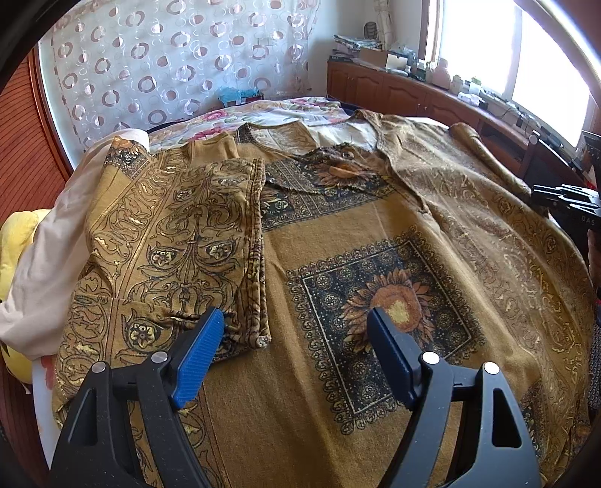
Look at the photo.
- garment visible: Yes.
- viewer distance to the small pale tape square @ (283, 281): Small pale tape square not found.
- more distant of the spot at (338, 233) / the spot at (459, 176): The spot at (459, 176).
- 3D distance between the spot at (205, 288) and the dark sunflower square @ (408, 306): 121 mm.
